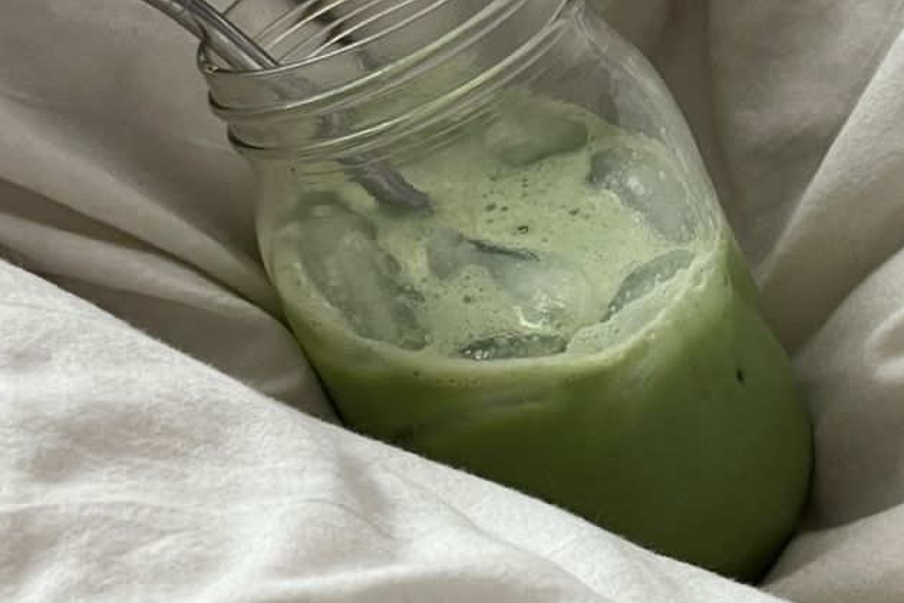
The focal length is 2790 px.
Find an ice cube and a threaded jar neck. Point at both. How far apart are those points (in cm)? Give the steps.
Ice cube: pixel (515, 277), depth ≈ 47.9 cm
Threaded jar neck: pixel (396, 26), depth ≈ 47.6 cm
Offset in the image plane ≈ 4.8 cm
Depth offset = 47.9 - 47.6 = 0.3 cm
Distance = √(offset in the image plane² + depth offset²) = √(4.8² + 0.3²) = 4.8 cm
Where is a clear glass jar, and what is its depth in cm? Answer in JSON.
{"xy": [510, 231], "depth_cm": 48.3}
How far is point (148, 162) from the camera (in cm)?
50.9
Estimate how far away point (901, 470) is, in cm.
49.0
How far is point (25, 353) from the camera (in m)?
0.421
